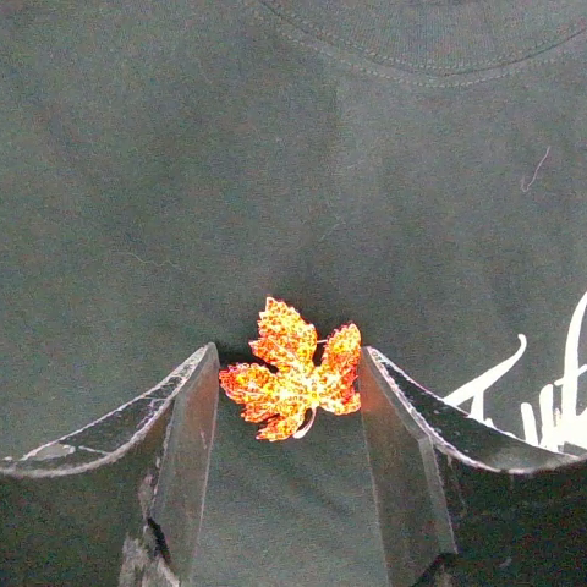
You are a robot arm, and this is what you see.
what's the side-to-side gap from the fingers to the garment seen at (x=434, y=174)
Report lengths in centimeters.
4.7 cm to the right
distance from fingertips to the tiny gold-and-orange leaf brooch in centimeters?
1.2 cm
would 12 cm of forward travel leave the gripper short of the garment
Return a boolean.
false
